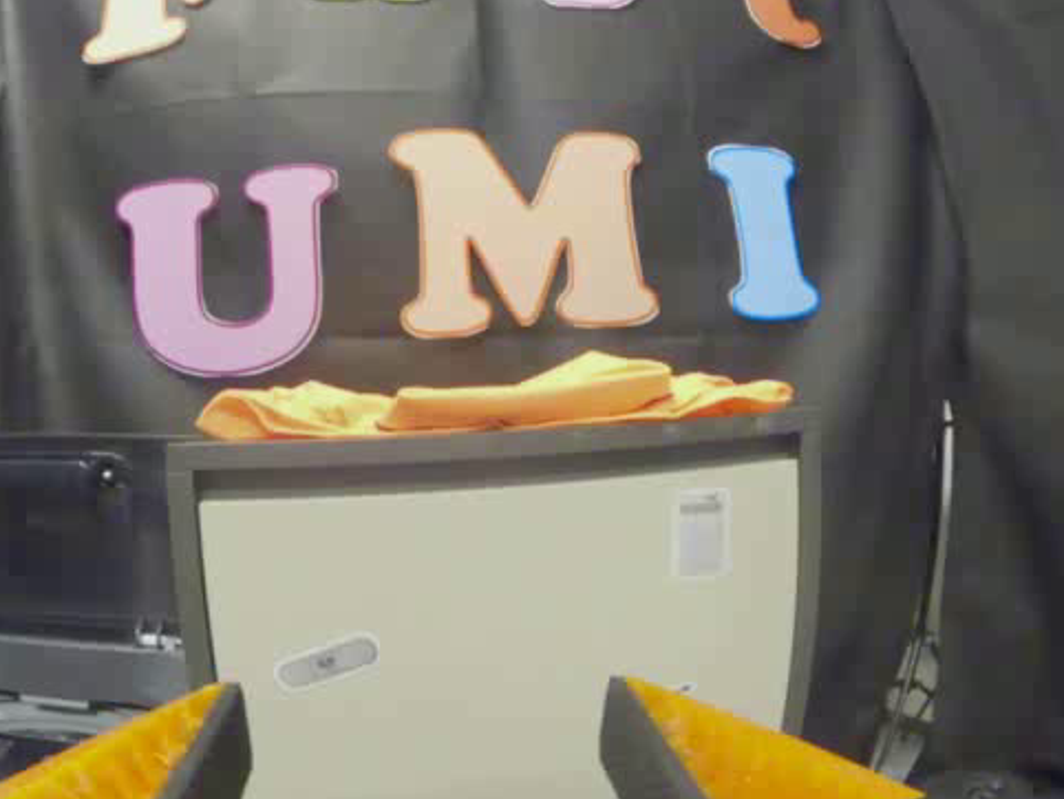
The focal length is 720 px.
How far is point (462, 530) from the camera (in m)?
0.362
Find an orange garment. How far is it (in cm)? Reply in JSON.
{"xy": [605, 389], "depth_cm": 38.7}
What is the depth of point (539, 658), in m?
0.362
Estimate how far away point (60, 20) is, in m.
0.856
